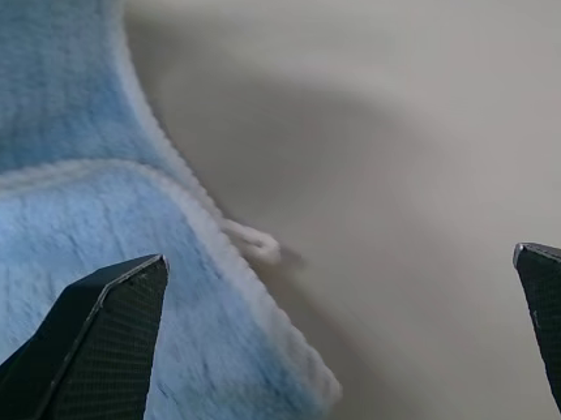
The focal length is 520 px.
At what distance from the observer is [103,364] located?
0.231ft

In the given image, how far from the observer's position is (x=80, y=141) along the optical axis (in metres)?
0.176

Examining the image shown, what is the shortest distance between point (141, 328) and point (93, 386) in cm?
2.0

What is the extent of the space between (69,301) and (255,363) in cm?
7.3

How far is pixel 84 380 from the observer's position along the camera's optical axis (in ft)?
0.214

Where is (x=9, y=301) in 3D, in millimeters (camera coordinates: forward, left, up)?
(139, 73, -25)

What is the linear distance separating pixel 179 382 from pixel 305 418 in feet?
0.113

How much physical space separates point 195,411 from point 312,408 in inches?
1.20

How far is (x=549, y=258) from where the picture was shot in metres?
0.087

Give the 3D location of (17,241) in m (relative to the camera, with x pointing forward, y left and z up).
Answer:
(0.141, 0.072, -0.009)

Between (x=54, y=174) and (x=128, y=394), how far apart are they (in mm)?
95

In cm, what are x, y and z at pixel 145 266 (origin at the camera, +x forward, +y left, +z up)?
(9.1, 2.4, -1.0)

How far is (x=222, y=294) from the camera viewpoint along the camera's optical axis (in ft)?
0.485

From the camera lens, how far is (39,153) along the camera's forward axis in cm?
16.2

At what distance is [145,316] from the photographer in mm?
90

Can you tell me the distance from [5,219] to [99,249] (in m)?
0.029

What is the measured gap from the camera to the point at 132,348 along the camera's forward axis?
82 mm

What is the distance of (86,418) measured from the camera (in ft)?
0.214
